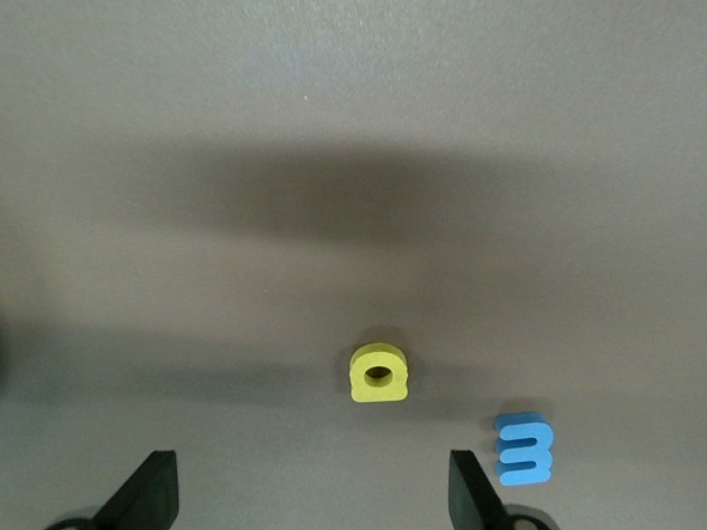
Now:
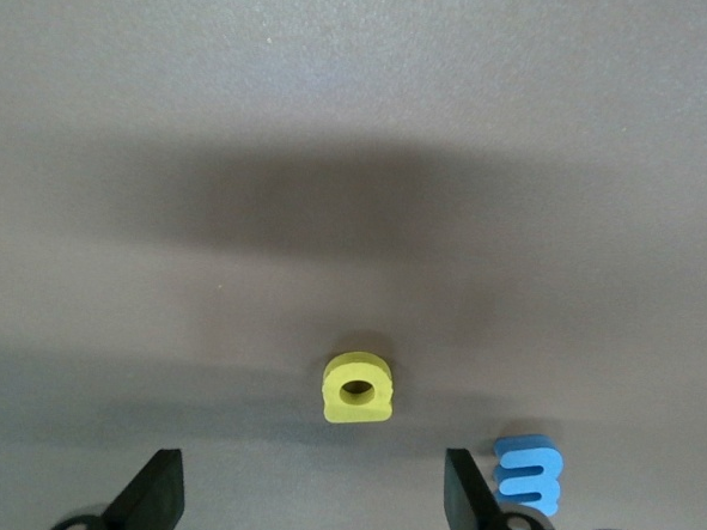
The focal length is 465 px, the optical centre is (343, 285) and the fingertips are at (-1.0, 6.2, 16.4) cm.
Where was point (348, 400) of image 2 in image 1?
[371, 383]
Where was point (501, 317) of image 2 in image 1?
[499, 311]
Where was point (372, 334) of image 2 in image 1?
[390, 327]
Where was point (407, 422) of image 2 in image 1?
[420, 401]
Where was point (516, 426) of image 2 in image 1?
[513, 404]
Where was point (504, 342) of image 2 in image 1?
[502, 332]
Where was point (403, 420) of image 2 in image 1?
[417, 399]
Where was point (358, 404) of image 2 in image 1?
[379, 387]
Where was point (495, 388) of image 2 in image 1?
[496, 371]
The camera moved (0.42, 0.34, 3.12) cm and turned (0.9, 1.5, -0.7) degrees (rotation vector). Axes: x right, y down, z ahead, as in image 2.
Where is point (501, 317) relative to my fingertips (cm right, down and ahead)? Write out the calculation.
Same point in image 1: (499, 311)
Lens distortion: small
Without the rotation = (499, 311) rotated by (-0.9, -1.5, 0.7) degrees = (485, 320)
Disparity in x = 485 − 501 = -16 px
Pixels from centre = 485 − 343 = 142 px
Depth = (focal length × move right − pixels from centre × move ahead) ÷ disparity = (465 × 0.42 − 142 × 3.12) ÷ (-16) = (195.3 − 443.04) ÷ (-16) = -247.74 ÷ (-16) = 15.5 cm
Right of the camera = (x − centre x) × depth ÷ focal length = (501 − 343) × 15.5 ÷ 465 = 5.3 cm
Down from the camera = (y − centre y) × depth ÷ focal length = (317 − 285) × 15.5 ÷ 465 = 1.1 cm
Offset = (right, down, depth) − fingertips = (5.3, 1.1, 15.5) − (-1.0, 6.2, 16.4) = (6.3, -5.1, -0.9) cm
Between the fingers? no
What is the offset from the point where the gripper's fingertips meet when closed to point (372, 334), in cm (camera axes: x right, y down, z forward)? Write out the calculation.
Same point in image 1: (390, 327)
Lens distortion: small
Without the rotation = (390, 327) rotated by (-0.9, -1.5, 0.7) degrees = (377, 335)
Disparity in x = 377 − 372 = 5 px, too small to triangulate
Estimated depth ≈ 15.6 cm
Right of the camera = (x − centre x) × depth ÷ focal length = (372 − 343) × 15.6 ÷ 465 = 1.0 cm
Down from the camera = (y − centre y) × depth ÷ focal length = (334 − 285) × 15.6 ÷ 465 = 1.6 cm
Offset = (right, down, depth) − fingertips = (1.0, 1.6, 15.6) − (-1.0, 6.2, 16.4) = (2.0, -4.6, -0.8) cm
Between the fingers? no
